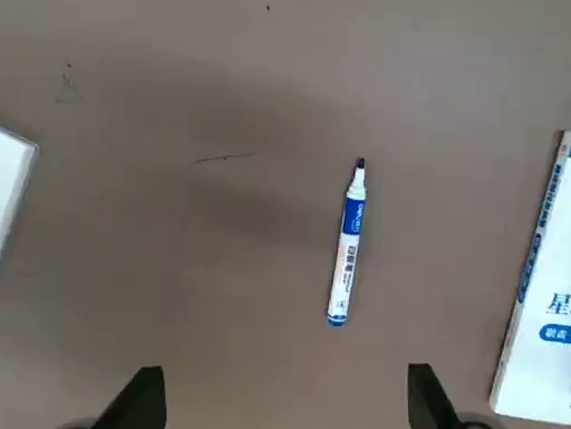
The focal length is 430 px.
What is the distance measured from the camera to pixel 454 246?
33.3 cm

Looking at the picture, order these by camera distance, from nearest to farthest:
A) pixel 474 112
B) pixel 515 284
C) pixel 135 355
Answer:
pixel 474 112 → pixel 515 284 → pixel 135 355

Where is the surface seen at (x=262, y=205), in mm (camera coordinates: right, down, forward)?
(-18, -7, 343)

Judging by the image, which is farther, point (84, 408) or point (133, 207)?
point (84, 408)

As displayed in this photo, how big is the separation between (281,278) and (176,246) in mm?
90

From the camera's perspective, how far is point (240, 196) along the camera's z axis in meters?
0.34

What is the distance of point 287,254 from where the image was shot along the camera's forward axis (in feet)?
1.15

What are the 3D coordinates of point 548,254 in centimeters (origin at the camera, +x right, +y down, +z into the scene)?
(19.9, 3.0, 31.4)

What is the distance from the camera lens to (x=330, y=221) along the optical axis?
0.34 m

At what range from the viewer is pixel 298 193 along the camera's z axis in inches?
13.28

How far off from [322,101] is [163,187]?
0.14m

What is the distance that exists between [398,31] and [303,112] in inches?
3.43

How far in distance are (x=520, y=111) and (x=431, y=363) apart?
0.22 meters

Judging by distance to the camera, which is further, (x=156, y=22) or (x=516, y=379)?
(x=516, y=379)

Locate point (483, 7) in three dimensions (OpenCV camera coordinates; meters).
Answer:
(0.136, -0.143, 0.288)

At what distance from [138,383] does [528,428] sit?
14.75 inches

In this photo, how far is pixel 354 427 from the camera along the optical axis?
38.6 centimetres

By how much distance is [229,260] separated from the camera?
14.11 inches

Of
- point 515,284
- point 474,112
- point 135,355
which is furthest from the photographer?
point 135,355

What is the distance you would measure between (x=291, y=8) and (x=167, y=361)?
30.9 cm

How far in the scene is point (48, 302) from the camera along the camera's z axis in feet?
1.27

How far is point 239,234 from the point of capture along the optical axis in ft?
1.15

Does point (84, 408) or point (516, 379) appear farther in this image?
point (84, 408)
